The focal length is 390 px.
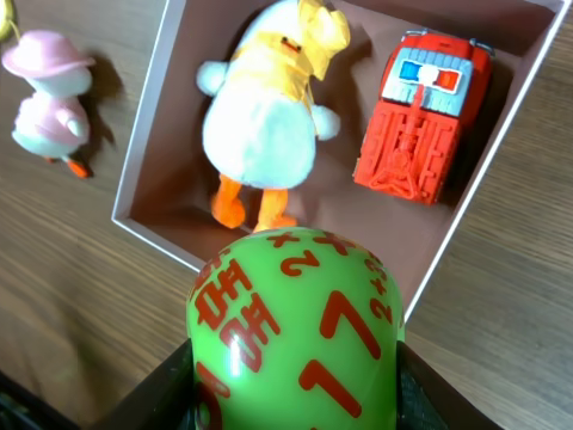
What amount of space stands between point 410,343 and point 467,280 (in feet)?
0.21

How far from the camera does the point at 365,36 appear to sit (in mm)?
266

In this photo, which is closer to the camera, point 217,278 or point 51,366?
point 217,278

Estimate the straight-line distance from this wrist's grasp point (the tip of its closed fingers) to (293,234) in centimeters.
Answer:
3.0

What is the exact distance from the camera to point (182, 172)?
29.7 cm

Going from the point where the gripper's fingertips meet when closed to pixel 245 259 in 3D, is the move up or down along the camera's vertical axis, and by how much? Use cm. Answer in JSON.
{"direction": "up", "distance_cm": 2.4}

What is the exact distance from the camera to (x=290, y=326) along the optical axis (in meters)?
0.07

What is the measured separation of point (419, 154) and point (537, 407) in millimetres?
200

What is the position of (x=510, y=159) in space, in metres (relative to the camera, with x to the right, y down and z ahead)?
(0.145, -0.036, 0.243)

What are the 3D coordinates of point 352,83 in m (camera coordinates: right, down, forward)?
(0.047, -0.094, 0.273)

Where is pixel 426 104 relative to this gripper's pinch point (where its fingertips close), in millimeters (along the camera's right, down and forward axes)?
(68, -91, 99)

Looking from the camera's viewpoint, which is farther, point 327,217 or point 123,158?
point 123,158

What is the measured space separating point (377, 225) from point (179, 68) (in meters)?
0.17

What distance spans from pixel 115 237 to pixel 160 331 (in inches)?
3.93

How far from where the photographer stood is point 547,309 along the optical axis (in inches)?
9.66

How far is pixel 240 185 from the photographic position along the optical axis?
0.923 feet

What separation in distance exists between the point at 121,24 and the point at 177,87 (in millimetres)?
148

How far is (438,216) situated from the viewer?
26.3 centimetres

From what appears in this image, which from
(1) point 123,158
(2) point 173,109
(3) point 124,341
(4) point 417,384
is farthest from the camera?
(3) point 124,341

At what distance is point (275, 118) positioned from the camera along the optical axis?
224 mm

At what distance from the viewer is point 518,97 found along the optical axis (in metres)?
0.16

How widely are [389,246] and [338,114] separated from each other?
103mm

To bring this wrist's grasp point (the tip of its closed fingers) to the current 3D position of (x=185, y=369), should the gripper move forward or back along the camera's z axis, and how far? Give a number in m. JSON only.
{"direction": "back", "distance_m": 0.019}

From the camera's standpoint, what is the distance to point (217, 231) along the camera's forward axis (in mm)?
302

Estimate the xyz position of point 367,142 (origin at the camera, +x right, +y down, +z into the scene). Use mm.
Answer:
(44, -40, 210)

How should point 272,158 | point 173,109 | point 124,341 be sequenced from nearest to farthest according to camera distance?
point 272,158, point 173,109, point 124,341
